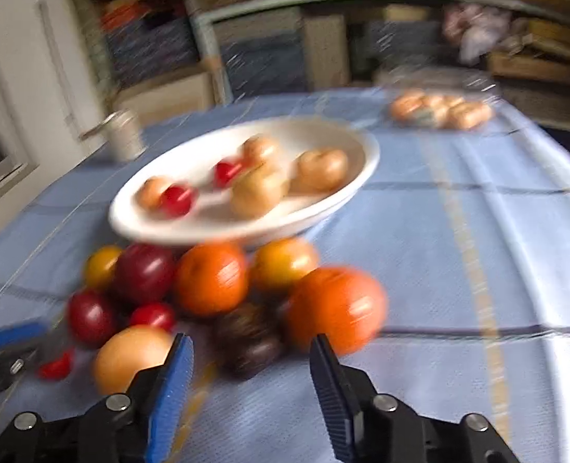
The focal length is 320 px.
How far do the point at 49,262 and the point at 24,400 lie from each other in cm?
19.0

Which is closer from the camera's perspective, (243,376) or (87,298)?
(243,376)

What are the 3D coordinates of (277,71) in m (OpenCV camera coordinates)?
(-0.018, -0.720, 1.309)

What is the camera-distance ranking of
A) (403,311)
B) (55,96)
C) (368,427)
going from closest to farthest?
(368,427), (403,311), (55,96)

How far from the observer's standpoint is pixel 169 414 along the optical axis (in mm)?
77

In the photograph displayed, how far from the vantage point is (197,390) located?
151 mm

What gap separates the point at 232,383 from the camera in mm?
154

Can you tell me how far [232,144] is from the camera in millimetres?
395

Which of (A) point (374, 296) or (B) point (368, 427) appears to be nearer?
(B) point (368, 427)

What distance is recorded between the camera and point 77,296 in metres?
0.18

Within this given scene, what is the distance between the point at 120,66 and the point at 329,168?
5.722 feet

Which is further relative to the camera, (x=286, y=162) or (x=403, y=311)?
(x=286, y=162)

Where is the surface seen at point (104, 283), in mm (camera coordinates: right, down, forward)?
(-134, 37, 208)

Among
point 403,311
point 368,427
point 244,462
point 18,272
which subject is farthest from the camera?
point 18,272

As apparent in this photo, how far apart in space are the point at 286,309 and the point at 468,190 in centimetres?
21.6

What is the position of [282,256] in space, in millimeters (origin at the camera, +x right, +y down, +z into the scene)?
(-1, 14, 181)

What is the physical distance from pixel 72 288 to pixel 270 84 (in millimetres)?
1330

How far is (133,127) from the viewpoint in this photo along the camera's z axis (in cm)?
49.6

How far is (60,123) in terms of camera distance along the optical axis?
1217 millimetres

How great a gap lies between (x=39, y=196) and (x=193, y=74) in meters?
1.05

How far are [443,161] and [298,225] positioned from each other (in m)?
0.21

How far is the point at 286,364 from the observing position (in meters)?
0.16

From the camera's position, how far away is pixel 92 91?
1.36m
